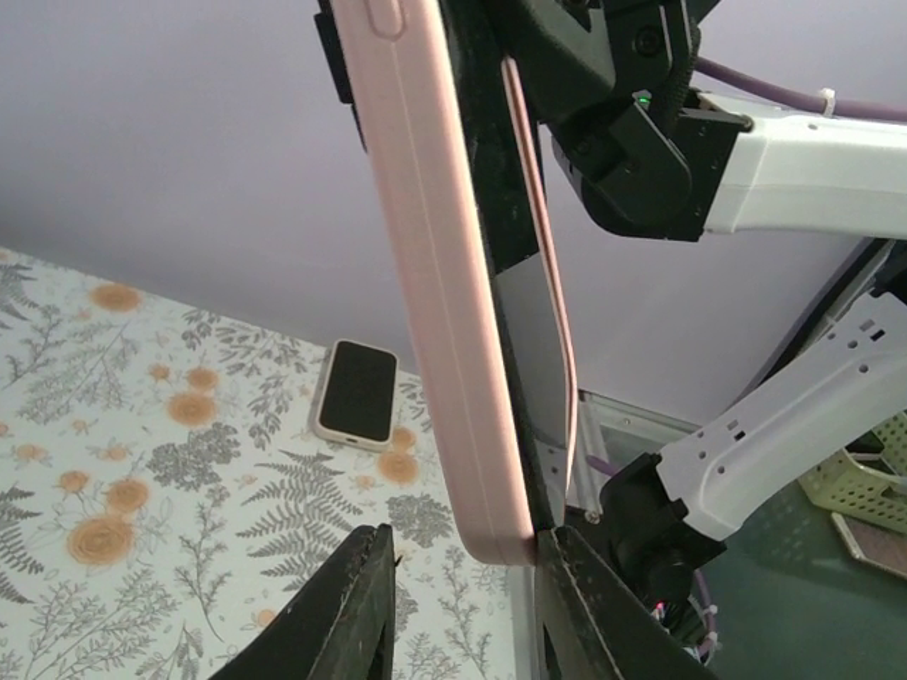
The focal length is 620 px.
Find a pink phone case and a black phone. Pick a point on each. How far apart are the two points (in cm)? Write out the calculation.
Pink phone case: pixel (391, 29), depth ≈ 6.9 cm
Black phone: pixel (353, 414), depth ≈ 60.6 cm
Offset across the image ≈ 14.4 cm
Depth offset = 60.6 − 6.9 = 53.7 cm
Total distance = √(offset across the image² + depth offset²) = √(14.4² + 53.7²) = 55.6 cm
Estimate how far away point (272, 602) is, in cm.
43.8
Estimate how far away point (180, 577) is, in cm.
42.9
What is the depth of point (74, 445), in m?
0.480
